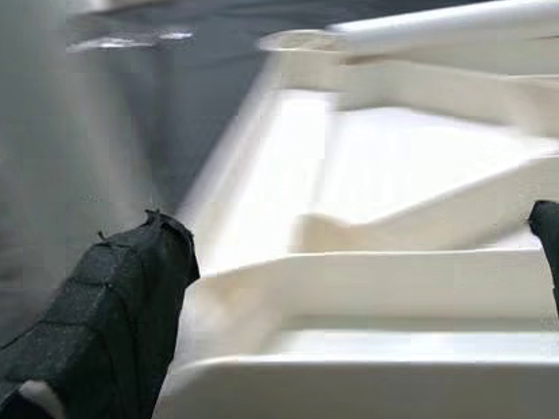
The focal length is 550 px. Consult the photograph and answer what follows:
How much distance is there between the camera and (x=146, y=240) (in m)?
0.09

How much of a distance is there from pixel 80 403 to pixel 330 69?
376 mm

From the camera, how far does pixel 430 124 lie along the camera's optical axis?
35.1 cm

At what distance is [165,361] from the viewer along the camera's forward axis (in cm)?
9.5

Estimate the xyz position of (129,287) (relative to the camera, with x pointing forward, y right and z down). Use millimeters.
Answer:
(79, -20, 11)

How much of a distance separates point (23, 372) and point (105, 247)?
0.99 inches

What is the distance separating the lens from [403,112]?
37.5cm

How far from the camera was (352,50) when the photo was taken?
0.40 meters

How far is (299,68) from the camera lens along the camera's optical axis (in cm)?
43.1

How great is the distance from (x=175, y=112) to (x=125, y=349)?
0.40m

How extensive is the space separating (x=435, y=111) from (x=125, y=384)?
32.8cm

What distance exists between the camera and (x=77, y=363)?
0.220 ft

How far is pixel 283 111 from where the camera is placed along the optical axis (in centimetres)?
40.7

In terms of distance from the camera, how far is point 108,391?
0.243 ft

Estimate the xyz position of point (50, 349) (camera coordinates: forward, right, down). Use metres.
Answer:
(0.067, -0.026, 0.016)

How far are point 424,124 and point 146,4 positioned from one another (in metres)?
0.64

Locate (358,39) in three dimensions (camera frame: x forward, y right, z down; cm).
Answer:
(39.8, 5.9, -12.4)

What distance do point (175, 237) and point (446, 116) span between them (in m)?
0.30
